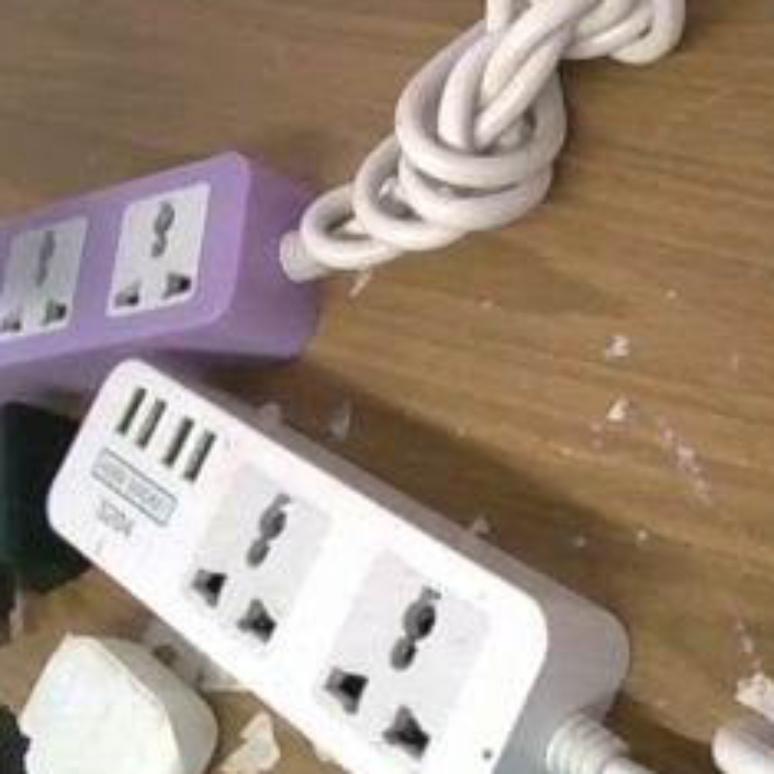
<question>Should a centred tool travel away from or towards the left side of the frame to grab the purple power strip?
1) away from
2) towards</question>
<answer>2)</answer>
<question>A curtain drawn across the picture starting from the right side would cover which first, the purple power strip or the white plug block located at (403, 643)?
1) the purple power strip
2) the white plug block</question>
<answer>2)</answer>
